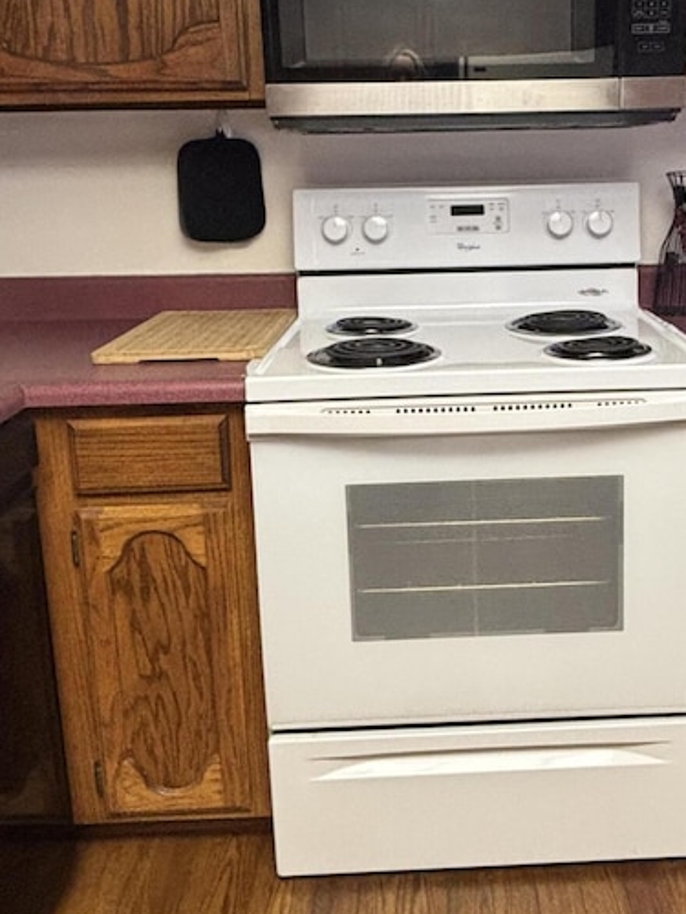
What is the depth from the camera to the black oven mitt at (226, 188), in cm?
205.3
